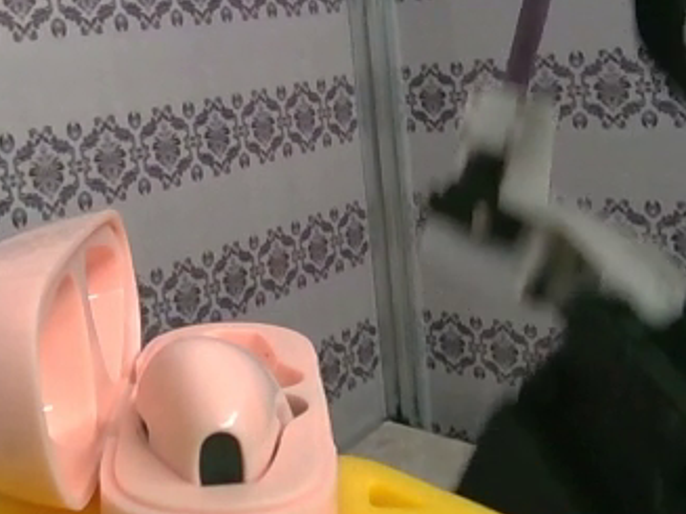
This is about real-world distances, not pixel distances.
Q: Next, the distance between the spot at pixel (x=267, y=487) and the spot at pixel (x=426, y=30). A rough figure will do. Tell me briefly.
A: Close to 82cm.
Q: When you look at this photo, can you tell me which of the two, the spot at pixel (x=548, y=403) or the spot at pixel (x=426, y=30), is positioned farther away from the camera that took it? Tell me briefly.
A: The farther one is the spot at pixel (x=426, y=30).
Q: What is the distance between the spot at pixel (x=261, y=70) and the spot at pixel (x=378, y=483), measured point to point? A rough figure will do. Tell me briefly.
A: I'd say 72cm.
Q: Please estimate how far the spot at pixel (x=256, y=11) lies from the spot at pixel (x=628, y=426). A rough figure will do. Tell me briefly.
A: It comes to 65cm.
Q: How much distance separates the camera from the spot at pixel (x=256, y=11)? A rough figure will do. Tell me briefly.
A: The depth is 76cm.
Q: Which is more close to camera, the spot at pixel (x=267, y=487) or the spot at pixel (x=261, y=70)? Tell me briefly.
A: Looks like the spot at pixel (x=267, y=487).
